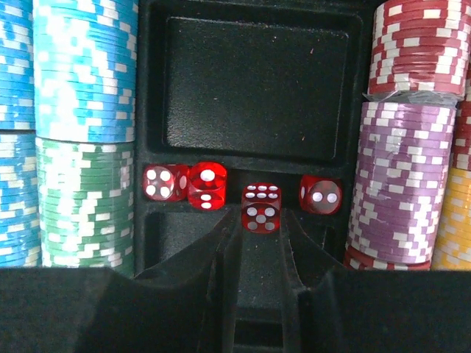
**How broad is the red die at column 164, row 184, in m? Number only.**
0.021

**Find the true width of the red dice at column 320, row 189. Use m. Number only.**
0.020

